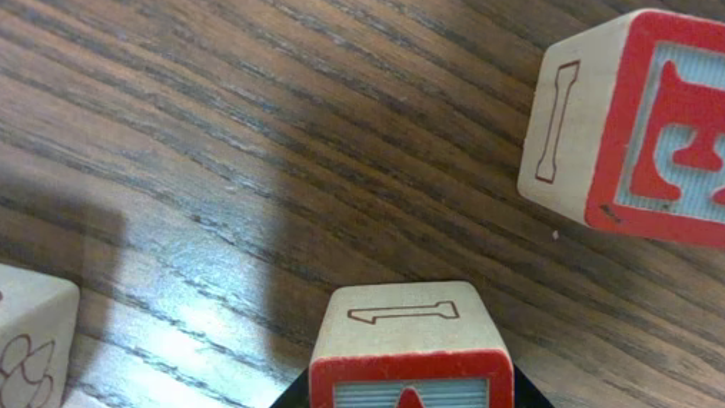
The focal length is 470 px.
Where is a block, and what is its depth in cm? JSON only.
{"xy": [675, 95], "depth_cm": 6.2}
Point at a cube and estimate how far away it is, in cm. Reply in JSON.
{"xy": [7, 304], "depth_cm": 7.6}
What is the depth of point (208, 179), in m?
0.088
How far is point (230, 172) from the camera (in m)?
0.089
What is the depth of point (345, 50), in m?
0.086
